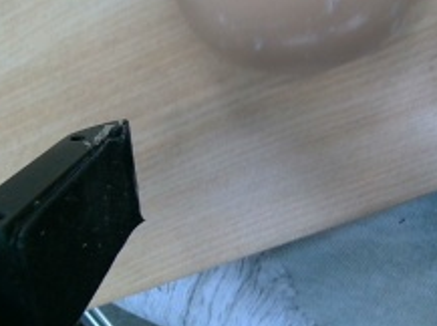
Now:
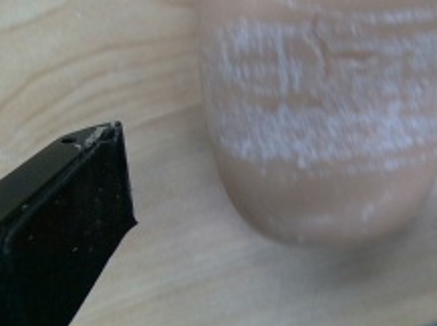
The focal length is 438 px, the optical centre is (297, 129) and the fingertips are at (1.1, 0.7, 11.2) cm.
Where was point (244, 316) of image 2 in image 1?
[224, 182]
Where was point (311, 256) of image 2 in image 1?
[294, 106]
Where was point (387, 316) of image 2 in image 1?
[383, 182]
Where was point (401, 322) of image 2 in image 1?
[400, 191]
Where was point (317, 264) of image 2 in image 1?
[299, 116]
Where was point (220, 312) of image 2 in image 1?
[198, 176]
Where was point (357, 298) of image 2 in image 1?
[347, 159]
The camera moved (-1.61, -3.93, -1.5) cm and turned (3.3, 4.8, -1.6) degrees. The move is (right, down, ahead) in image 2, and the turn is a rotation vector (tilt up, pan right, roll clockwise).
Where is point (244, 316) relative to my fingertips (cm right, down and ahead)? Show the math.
In image 1: (224, 182)
Lens distortion: small
With the camera's turn undone = (224, 182) rotated by (-3.3, -4.8, 1.6) degrees = (183, 206)
Parallax in y = 206 − 316 = -110 px
Pixels from centre = 206 − 129 = 77 px
Depth = (focal length × move down − pixels from centre × move ahead) ÷ parallax = (438 × (-3.93) − 77 × (-1.5)) ÷ (-110) = (-1721.34 − (-115.5)) ÷ (-110) = -1605.84 ÷ (-110) = 14.6 cm
Right of the camera = (x − centre x) × depth ÷ focal length = (244 − 297) × 14.6 ÷ 438 = -1.8 cm
Down from the camera = (y − centre y) × depth ÷ focal length = (316 − 129) × 14.6 ÷ 438 = 6.2 cm
Offset = (right, down, depth) − fingertips = (-1.8, 6.2, 14.6) − (1.1, 0.7, 11.2) = (-2.9, 5.5, 3.4) cm
If I closed now, would that point be between the fingertips? no
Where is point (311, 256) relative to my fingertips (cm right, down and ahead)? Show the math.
In image 1: (294, 106)
Lens distortion: small
With the camera's turn undone = (294, 106) rotated by (-3.3, -4.8, 1.6) degrees = (258, 131)
Parallax in y = 131 − 256 = -125 px
Pixels from centre = 131 − 129 = 2 px
Depth = (focal length × move down − pixels from centre × move ahead) ÷ parallax = (438 × (-3.93) − 2 × (-1.5)) ÷ (-125) = (-1721.34 − (-3)) ÷ (-125) = -1718.34 ÷ (-125) = 13.7 cm
Right of the camera = (x − centre x) × depth ÷ focal length = (311 − 297) × 13.7 ÷ 438 = 0.4 cm
Down from the camera = (y − centre y) × depth ÷ focal length = (256 − 129) × 13.7 ÷ 438 = 4.0 cm
Offset = (right, down, depth) − fingertips = (0.4, 4.0, 13.7) − (1.1, 0.7, 11.2) = (-0.7, 3.3, 2.5) cm
If I closed now, would that point be between the fingertips? no
